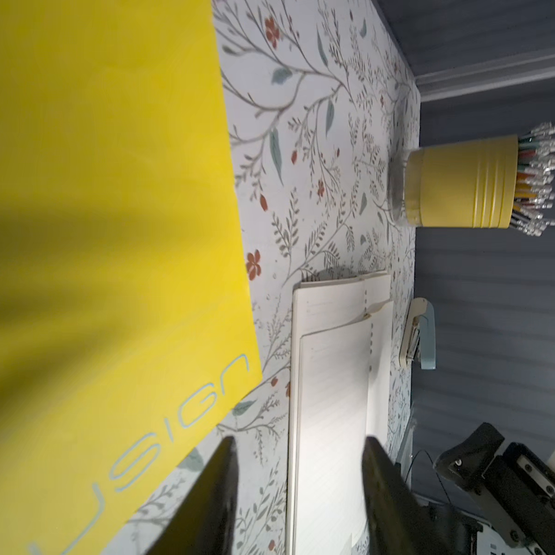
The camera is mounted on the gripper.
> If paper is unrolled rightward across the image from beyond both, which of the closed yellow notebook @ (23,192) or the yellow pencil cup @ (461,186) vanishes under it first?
the closed yellow notebook
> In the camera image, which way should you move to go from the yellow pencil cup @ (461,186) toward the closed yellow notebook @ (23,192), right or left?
left
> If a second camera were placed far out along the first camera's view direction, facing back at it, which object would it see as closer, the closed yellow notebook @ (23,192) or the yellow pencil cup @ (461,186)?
the yellow pencil cup
